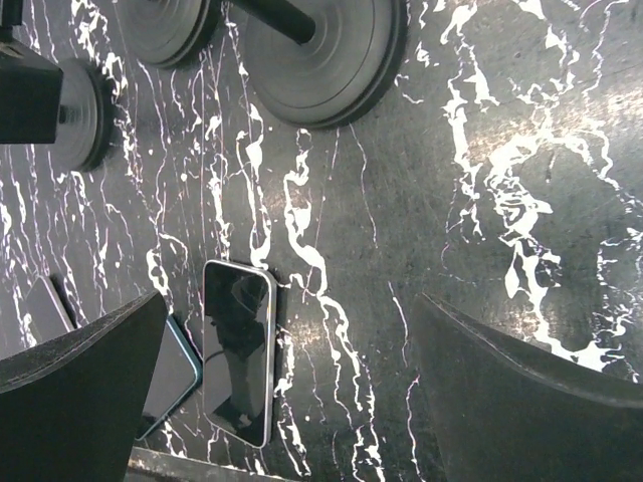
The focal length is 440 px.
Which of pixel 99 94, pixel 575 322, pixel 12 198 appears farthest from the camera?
pixel 12 198

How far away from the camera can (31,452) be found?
0.232ft

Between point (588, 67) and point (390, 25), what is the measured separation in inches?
4.01

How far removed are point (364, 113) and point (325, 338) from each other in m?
0.153

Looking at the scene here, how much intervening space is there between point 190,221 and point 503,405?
31.7 cm

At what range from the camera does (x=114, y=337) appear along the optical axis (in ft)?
0.344

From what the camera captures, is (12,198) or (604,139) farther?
(12,198)

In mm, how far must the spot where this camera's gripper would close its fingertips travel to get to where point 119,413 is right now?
62

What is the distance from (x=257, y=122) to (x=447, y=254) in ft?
0.538

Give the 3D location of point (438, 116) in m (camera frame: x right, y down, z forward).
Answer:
(0.065, -0.070, 0.250)

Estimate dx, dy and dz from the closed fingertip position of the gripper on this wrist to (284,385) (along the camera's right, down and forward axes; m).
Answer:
(-0.017, 0.089, 0.182)

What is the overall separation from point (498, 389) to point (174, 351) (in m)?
0.359

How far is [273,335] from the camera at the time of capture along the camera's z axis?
0.324 metres

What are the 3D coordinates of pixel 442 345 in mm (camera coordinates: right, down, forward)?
(33, 29, 122)

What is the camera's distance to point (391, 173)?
26.8cm

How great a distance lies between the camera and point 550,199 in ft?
0.741

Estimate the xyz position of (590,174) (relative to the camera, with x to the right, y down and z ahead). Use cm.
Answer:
(12.8, -3.2, 21.6)

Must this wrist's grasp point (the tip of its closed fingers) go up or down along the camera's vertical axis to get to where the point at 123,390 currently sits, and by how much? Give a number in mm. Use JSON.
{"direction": "down", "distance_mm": 18}

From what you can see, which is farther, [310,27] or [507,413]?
[310,27]

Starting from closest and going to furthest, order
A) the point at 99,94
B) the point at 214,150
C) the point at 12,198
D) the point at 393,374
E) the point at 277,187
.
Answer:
the point at 393,374, the point at 277,187, the point at 214,150, the point at 99,94, the point at 12,198

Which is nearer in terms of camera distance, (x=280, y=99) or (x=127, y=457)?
(x=127, y=457)

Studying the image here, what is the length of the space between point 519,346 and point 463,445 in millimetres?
29

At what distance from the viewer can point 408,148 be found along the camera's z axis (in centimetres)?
26.1

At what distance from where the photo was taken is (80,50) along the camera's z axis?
1.388 feet

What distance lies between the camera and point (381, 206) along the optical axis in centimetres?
27.4

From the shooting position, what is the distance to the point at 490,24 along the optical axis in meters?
0.231

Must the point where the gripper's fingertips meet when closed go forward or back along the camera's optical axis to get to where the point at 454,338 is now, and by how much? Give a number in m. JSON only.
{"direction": "back", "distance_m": 0.034}
